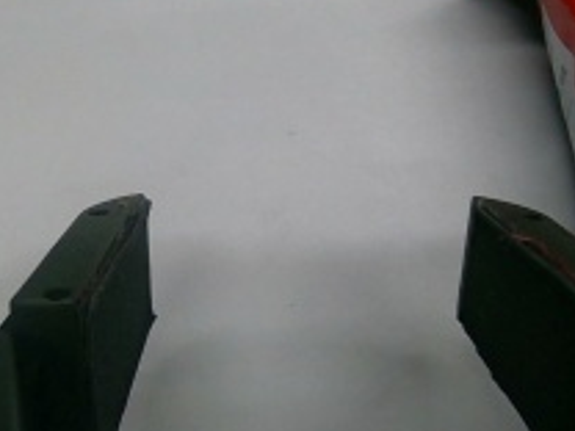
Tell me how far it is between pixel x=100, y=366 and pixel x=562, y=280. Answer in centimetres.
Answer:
5.6 cm or so.
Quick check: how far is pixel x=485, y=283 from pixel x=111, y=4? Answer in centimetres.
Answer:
Just about 14.1 cm.
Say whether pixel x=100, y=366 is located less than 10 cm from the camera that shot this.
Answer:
Yes
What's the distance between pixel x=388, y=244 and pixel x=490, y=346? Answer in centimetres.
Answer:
approx 4.4 cm
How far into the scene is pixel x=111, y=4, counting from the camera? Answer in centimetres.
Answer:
It's 17.8 cm away.
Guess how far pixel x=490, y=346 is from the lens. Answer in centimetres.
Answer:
9.1 cm from the camera.
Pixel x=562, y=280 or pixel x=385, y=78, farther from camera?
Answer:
Pixel x=385, y=78 is the more distant one.
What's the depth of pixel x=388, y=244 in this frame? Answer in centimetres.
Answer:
About 13.2 cm.
